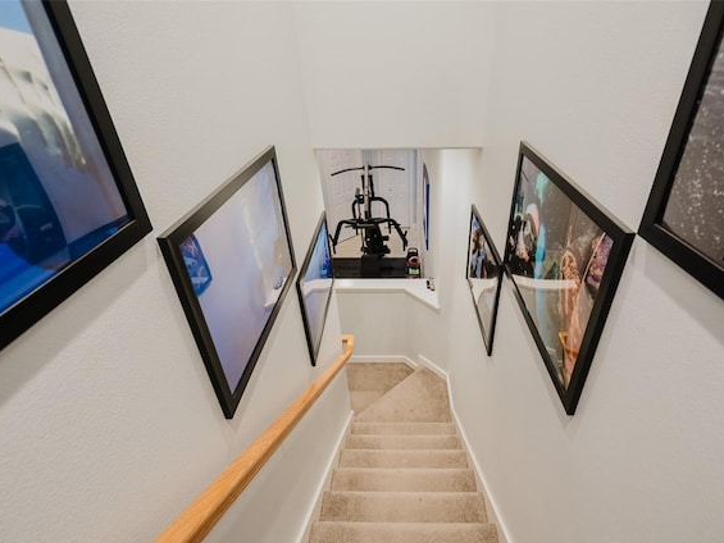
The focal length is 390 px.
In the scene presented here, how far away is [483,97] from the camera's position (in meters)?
2.33

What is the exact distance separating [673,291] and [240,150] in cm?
124

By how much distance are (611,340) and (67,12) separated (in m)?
1.26

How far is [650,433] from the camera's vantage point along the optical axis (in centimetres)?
83

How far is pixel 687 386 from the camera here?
713 mm

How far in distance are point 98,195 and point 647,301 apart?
3.54 ft

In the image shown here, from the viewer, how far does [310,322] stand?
2.23m

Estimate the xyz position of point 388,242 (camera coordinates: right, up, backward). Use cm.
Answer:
(58, 62, -845)

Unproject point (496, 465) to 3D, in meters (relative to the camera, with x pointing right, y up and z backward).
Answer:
(0.75, -1.08, -2.17)

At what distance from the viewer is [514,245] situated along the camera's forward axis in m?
1.71

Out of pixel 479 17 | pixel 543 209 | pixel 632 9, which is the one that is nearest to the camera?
pixel 632 9

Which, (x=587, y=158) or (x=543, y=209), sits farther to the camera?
(x=543, y=209)

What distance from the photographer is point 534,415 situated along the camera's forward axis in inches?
59.8

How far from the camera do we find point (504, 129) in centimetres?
195

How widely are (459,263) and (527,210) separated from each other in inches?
70.6

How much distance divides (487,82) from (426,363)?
341 cm

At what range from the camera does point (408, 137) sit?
2478mm

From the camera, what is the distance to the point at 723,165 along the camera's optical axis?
597 mm

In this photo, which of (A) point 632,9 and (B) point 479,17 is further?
(B) point 479,17

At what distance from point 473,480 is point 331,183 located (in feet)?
20.8

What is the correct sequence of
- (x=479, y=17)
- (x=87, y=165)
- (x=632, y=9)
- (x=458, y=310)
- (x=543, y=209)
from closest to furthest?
1. (x=87, y=165)
2. (x=632, y=9)
3. (x=543, y=209)
4. (x=479, y=17)
5. (x=458, y=310)

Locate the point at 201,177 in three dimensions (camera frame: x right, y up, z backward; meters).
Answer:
(-0.43, 0.26, -1.06)

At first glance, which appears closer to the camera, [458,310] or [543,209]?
[543,209]
